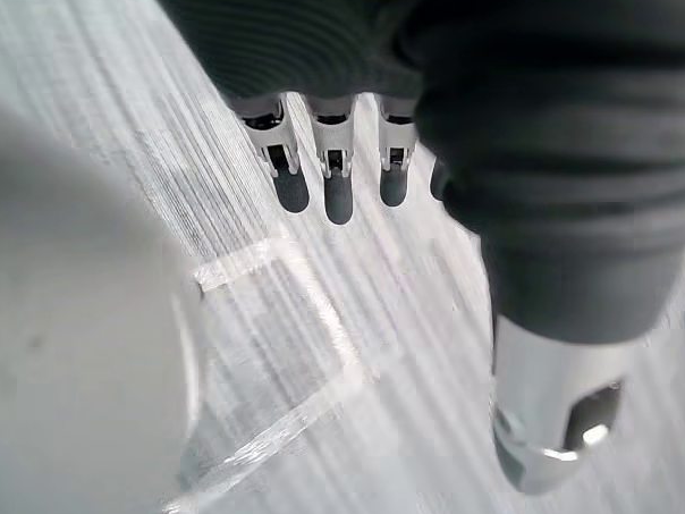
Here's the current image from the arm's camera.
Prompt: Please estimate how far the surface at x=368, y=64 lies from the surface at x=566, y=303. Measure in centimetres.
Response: 5.9 cm

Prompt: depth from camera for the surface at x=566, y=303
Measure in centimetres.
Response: 5.7 cm

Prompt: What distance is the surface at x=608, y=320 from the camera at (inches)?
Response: 2.2 in

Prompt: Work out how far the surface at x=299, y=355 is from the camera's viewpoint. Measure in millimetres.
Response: 524 mm

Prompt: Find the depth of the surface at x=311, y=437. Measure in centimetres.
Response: 50.8 cm

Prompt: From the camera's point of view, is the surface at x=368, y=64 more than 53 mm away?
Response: Yep

